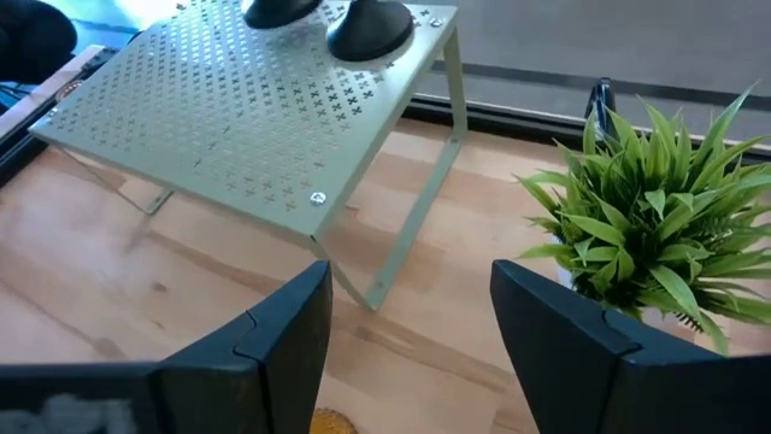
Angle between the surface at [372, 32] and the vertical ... 58°
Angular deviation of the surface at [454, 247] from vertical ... 90°
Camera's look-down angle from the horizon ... 55°
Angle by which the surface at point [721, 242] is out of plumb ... 23°
